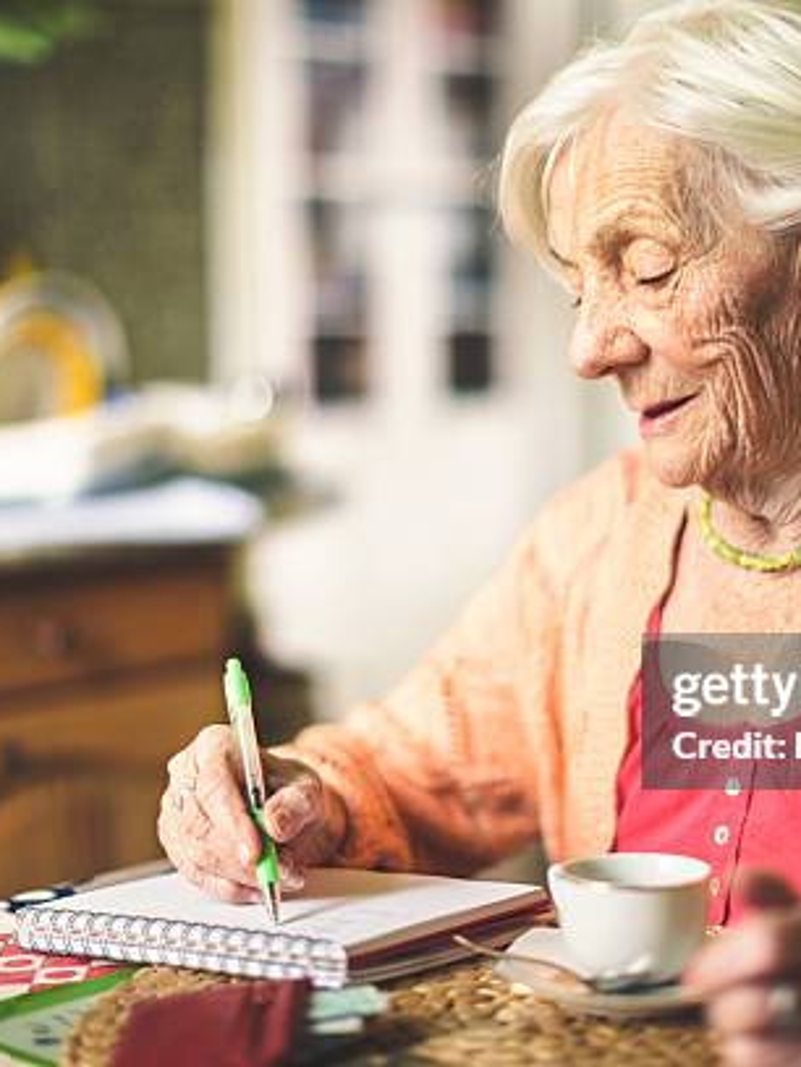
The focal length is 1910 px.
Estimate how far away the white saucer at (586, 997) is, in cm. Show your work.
Opposite edges: (519, 936), (690, 1010)
Real size ~ 10.3 cm
Size in pixels = sqrt((690 - 519)**2 + (1010 - 936)**2) = 186 px
Distance = focal length * real size / size in pixels = 1910 * 10.3 / 186 = 105.8 cm
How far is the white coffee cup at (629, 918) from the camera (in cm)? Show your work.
Opposite edges: (548, 891), (711, 891)
Real size ~ 9.0 cm
Size in pixels = 711 - 548 = 163 px
Distance = focal length * real size / size in pixels = 1910 * 9.0 / 163 = 105.5 cm
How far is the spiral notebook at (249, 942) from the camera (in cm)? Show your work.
Opposite edges: (14, 918), (533, 918)
Real size ~ 32.7 cm
Size in pixels = 533 - 14 = 519 px
Distance = focal length * real size / size in pixels = 1910 * 32.7 / 519 = 120.3 cm
